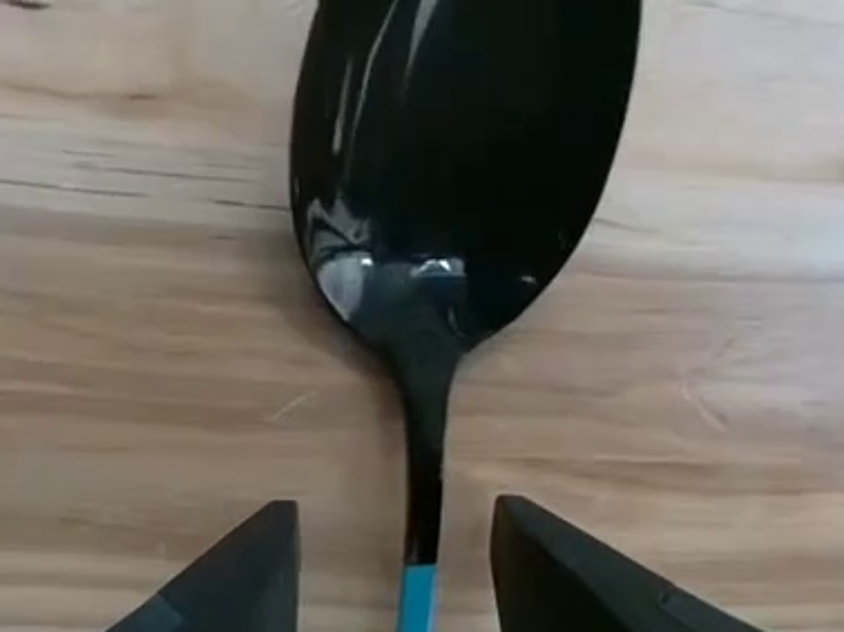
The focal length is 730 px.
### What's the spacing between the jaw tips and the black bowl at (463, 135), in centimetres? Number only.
5.6

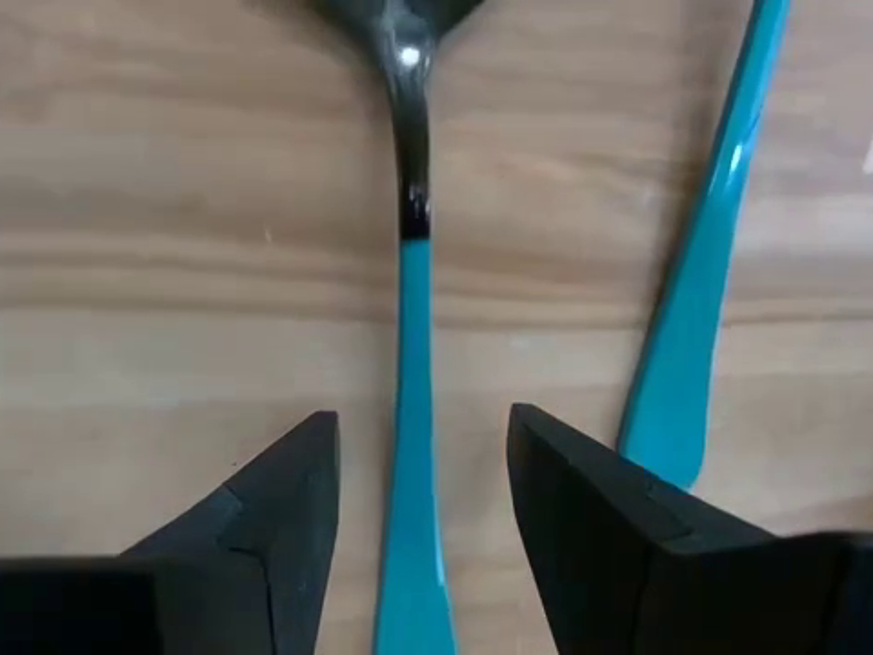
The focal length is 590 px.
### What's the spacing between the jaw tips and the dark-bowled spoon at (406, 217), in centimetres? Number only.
3.9

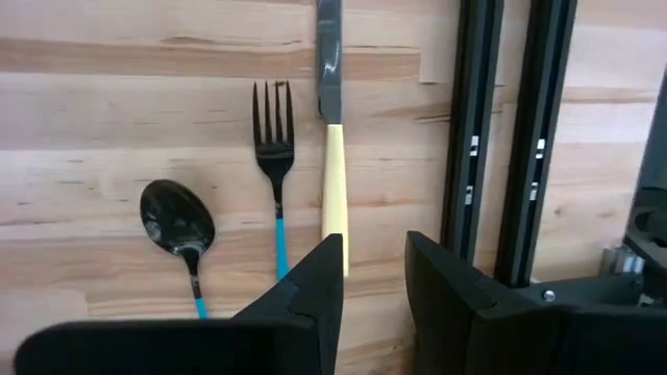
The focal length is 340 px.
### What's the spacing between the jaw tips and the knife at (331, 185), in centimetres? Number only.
12.3

